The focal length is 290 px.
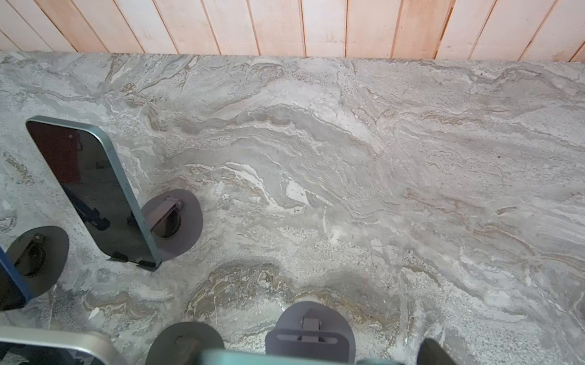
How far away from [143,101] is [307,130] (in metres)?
0.26

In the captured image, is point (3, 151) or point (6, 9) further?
point (6, 9)

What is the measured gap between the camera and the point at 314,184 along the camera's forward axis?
35.0 centimetres

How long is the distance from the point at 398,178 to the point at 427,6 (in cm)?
20.7

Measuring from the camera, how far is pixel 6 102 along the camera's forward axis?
0.50 meters

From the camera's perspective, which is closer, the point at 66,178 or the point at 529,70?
the point at 66,178

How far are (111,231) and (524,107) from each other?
0.50 meters

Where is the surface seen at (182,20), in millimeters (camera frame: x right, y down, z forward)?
(-163, -227, 452)

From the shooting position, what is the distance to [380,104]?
389 mm

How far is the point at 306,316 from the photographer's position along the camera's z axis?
0.928 feet

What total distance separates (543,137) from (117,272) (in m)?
0.53

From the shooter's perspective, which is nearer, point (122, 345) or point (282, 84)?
point (122, 345)

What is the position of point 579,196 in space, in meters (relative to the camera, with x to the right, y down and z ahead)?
(0.321, 0.015, 0.296)

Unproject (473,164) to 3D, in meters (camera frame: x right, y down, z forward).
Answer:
(0.220, -0.020, 0.331)

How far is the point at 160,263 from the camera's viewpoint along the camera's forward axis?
11.90 inches

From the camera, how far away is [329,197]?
33.9 centimetres

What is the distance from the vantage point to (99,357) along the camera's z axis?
0.478ft

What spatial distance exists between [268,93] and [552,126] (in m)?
0.37

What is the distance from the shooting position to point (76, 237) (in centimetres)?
36.7

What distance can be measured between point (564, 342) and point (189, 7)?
58.0cm

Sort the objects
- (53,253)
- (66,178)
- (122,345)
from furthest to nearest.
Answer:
(53,253)
(122,345)
(66,178)

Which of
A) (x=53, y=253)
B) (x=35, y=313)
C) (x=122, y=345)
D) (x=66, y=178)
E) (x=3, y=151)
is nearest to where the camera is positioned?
(x=66, y=178)

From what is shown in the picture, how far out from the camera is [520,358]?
9.53 inches
